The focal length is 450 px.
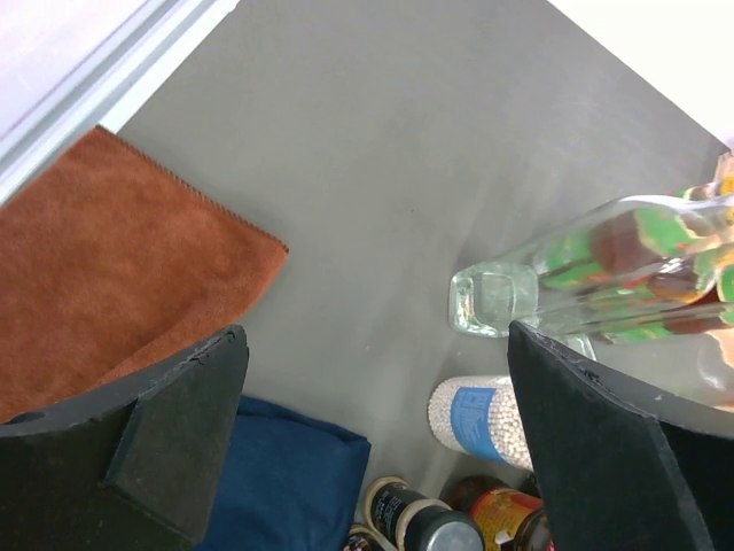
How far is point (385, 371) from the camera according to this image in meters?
0.36

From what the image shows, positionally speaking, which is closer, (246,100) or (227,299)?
(227,299)

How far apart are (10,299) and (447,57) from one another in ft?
1.38

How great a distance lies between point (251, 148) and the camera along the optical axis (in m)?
0.36

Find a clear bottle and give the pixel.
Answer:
(574, 276)

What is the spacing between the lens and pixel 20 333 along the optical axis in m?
0.28

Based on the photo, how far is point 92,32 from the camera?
35.8 cm

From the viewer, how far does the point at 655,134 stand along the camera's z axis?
524mm

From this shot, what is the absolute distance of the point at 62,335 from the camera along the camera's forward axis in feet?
0.94

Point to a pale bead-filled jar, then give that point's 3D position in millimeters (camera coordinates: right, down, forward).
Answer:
(476, 419), at (68, 93, 292)

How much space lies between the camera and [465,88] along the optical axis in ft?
1.47

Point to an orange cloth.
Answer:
(103, 264)

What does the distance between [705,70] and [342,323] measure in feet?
1.67

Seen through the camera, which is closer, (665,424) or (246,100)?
(665,424)

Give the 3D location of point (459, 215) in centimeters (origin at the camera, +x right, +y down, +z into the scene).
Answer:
(8.0, -5.6, 41.4)

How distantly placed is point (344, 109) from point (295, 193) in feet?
0.31

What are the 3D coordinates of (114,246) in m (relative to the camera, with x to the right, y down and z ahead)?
(-0.177, -0.021, 0.304)

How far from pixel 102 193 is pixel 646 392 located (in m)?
0.34

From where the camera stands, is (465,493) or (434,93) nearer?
(465,493)

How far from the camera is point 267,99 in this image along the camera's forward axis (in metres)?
0.38
